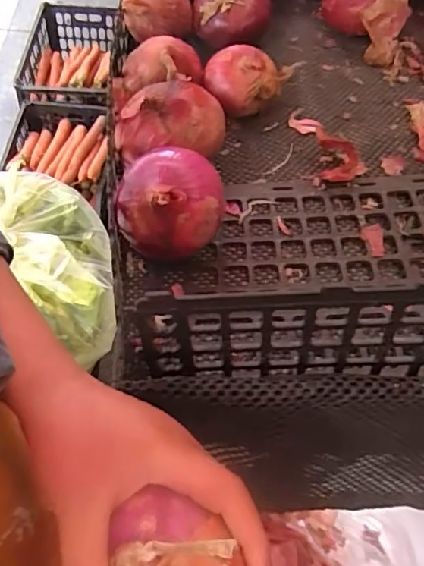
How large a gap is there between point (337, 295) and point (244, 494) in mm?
115

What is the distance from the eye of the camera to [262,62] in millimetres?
521

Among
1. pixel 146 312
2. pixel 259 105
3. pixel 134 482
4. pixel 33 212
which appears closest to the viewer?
pixel 134 482

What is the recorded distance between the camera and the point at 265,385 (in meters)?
0.338

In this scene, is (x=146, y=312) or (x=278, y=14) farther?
(x=278, y=14)

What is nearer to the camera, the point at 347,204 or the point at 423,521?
the point at 347,204

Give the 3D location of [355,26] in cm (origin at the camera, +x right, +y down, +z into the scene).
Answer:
(17.5, -31.3, 60.6)

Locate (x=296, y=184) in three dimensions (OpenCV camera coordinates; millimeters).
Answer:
(82, -97, 502)

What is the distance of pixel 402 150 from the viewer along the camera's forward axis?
52.7 cm

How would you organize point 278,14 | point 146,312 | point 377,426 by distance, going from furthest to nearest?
point 278,14 > point 377,426 > point 146,312

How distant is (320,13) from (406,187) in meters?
0.296

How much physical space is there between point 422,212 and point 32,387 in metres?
0.363

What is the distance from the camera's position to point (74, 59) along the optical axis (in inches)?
75.09

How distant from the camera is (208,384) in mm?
335

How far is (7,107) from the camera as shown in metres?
2.000

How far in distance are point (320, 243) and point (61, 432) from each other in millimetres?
283

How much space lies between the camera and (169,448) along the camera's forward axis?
0.275 meters

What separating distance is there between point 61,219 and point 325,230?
691mm

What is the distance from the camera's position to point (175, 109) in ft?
1.492

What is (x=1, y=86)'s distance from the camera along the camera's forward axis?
2.104m

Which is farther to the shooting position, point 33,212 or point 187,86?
point 33,212

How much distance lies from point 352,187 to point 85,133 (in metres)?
1.227

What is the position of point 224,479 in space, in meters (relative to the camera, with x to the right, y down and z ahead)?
(0.005, 0.094, 0.272)
